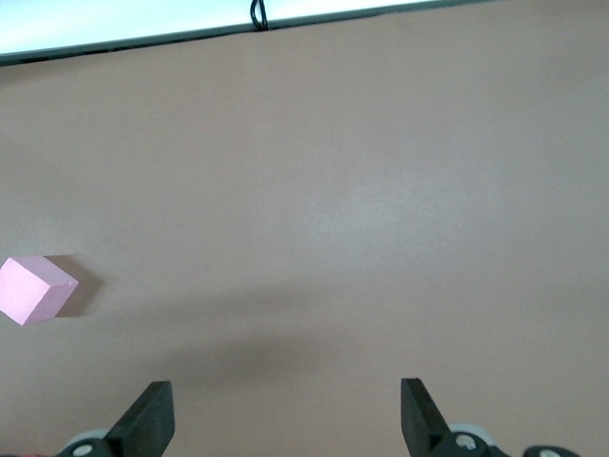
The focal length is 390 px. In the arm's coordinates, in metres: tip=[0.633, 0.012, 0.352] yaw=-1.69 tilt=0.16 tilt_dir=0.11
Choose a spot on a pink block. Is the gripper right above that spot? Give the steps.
Pink block: at (31, 288)
Spot straight below the gripper: (312, 296)
Gap right in the picture ≈ -0.338 m
Gap up in the picture ≈ 0.019 m
Picture right, in the arm's axes = (cos(yaw), sin(yaw)) = (cos(-1.69), sin(-1.69)) = (-0.119, -0.993)
Picture up, in the arm's axes = (-sin(yaw), cos(yaw)) = (0.993, -0.119)
Move = gap right × picture right + gap up × picture up = -0.338 × (-0.119, -0.993) + 0.019 × (0.993, -0.119) = (0.059, 0.333) m
New position = tip + move = (0.633, 0.012) + (0.059, 0.333) = (0.692, 0.345) m
Length of the move = √(0.059² + 0.333²) = 0.338 m
Lined up (within 0.02 m)? 0.338 ≥ 0.02, so no
